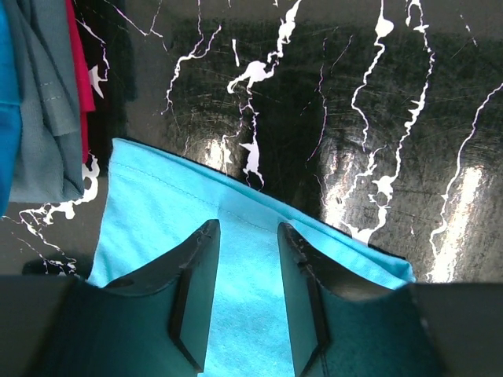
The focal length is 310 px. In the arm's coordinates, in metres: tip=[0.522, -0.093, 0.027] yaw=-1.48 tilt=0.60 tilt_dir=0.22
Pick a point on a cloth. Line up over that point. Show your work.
Cloth: pixel (163, 194)
Spot straight below the gripper: (250, 224)
Offset right in the picture ~ -0.045 m
Offset up in the picture ~ 0.014 m
Picture right, in the arm's axes = (cos(yaw), sin(yaw)) = (cos(-1.48), sin(-1.48)) = (0.091, -0.996)
Picture up, in the arm's axes = (-sin(yaw), cos(yaw)) = (0.996, 0.091)
Move = offset right * picture right + offset up * picture up = -0.045 * (0.091, -0.996) + 0.014 * (0.996, 0.091) = (0.010, 0.046) m
New position = tip + move = (0.522, -0.093) + (0.010, 0.046) = (0.532, -0.047) m
Length of the move = sqrt(0.010**2 + 0.046**2) = 0.047 m
Already lined up (within 0.02 m)? 0.047 >= 0.02, so no
